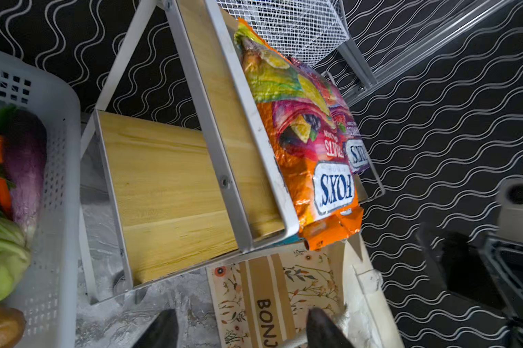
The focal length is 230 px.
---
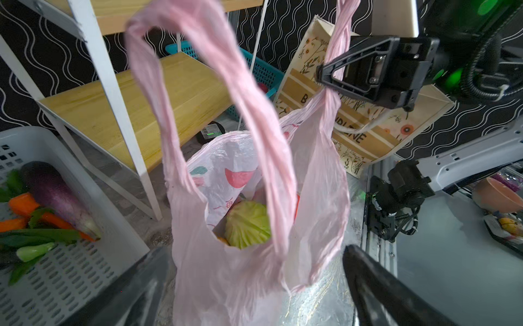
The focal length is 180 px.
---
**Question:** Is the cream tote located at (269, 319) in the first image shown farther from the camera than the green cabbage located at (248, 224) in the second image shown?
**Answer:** Yes

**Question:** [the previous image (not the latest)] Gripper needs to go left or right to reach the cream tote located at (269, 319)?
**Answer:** Right

